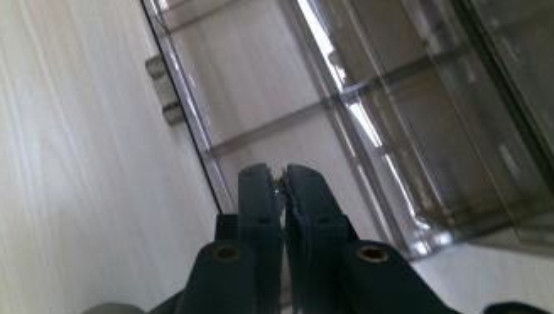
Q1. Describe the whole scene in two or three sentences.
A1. A see-through, smoky plastic container with divided sections sits on a pale wood-grain surface. Two short metal cylinders stick out from one of its sides. The black fingers of a gripper reach in from the bottom of the view.

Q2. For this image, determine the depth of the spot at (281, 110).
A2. around 18.2cm

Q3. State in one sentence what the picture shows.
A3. The picture shows a black gripper over a light wood-grain surface, next to a clear, dark-tinted container with compartments.

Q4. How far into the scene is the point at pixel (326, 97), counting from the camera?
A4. around 18.2cm

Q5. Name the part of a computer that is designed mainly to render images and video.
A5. The graphics processing unit (GPU)

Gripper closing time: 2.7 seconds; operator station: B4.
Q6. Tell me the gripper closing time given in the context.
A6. The gripper closing time is 2.7 seconds.

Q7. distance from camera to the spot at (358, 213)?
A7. around 17.4cm

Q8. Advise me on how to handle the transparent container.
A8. Hold it gently by its edges and avoid squeezing or scraping the clear walls.

